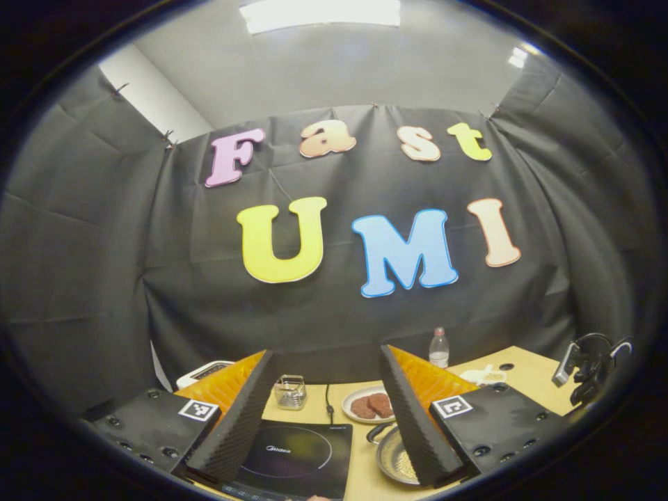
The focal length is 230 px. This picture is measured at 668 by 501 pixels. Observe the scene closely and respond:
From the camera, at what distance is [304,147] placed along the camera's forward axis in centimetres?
93.0

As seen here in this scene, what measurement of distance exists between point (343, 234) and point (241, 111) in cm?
255.4

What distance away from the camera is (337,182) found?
86.2 centimetres

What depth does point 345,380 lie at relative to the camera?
69.0 centimetres

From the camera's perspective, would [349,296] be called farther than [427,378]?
Yes

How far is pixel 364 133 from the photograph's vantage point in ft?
3.07

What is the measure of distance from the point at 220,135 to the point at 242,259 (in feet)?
2.94

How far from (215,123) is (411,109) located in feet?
8.24

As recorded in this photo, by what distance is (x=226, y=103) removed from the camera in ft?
6.11

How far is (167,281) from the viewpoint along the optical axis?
0.76 m

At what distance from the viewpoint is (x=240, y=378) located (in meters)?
0.10

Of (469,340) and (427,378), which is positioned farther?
(469,340)

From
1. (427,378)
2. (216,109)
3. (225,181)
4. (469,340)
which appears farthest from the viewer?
(216,109)

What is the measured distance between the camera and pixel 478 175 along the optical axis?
83.5 cm

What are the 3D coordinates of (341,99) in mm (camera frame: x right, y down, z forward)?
(115, -1987, 2023)

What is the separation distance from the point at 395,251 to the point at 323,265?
0.857 ft

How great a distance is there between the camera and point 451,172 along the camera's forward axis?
33.34 inches

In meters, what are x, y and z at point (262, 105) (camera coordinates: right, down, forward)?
(-0.821, -1.988, 2.027)

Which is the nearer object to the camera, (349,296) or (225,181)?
(349,296)

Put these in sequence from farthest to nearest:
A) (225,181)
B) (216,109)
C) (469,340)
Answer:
(216,109) → (225,181) → (469,340)

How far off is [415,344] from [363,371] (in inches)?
8.52

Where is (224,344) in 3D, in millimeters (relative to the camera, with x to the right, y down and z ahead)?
(-425, 421, 722)

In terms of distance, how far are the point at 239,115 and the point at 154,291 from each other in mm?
2582
